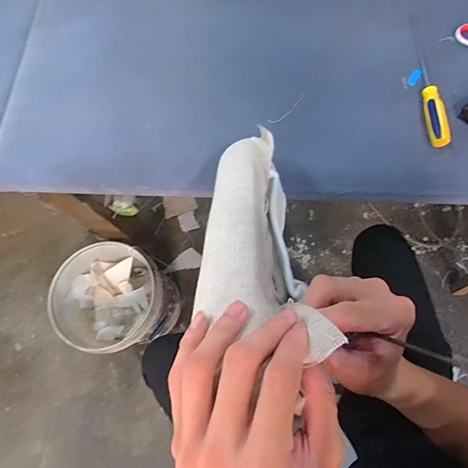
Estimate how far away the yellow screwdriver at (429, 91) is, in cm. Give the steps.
Edge pixels: (412, 16), (442, 147)
Physical size parallel to the image plane ≈ 24.2 cm
Size in the image = sqrt((442 - 412)^2 + (147 - 16)^2) = 134 px
Focal length ≈ 360 px
Distance from the camera = focal length * physical size / size in the image = 360 * 24.2 / 134 = 65.0 cm
